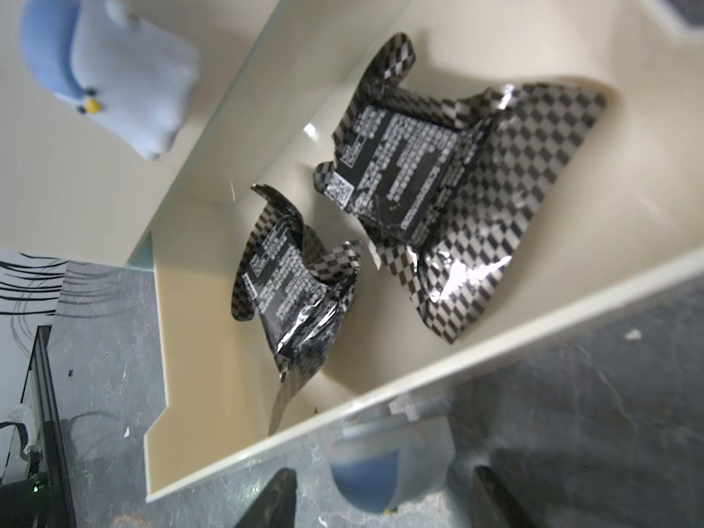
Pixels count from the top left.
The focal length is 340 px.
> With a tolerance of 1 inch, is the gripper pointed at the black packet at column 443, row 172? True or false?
false
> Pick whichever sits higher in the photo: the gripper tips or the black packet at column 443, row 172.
the black packet at column 443, row 172
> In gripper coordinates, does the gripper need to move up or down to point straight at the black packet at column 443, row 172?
up
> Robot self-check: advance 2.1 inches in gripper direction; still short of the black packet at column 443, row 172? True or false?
false
